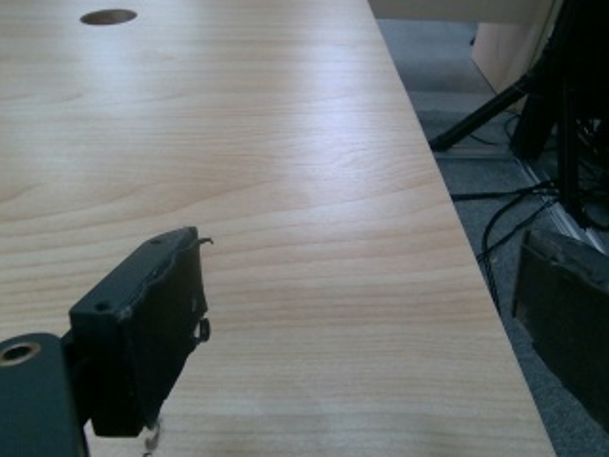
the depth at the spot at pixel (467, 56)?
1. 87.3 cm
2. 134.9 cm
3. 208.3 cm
3
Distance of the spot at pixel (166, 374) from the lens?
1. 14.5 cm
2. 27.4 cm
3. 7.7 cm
3
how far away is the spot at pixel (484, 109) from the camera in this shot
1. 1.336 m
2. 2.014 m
1
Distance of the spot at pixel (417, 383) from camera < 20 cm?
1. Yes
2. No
1
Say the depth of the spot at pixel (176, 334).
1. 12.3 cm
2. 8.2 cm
2
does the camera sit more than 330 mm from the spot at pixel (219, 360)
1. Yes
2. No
2
